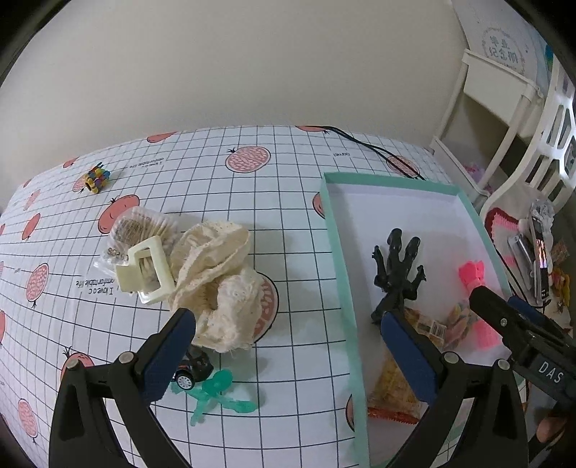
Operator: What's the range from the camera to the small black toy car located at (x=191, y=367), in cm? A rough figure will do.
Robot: Looks like 12 cm.
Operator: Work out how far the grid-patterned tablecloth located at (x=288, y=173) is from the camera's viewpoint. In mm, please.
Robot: Estimated at 283 mm.
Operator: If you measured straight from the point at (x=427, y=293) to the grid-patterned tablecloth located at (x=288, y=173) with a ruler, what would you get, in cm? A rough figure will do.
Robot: Straight line: 22 cm.
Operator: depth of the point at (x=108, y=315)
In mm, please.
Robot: It's about 158 mm away.
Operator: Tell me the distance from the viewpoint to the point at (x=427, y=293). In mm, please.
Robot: Its depth is about 192 mm.
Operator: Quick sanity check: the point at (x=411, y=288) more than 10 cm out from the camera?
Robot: yes
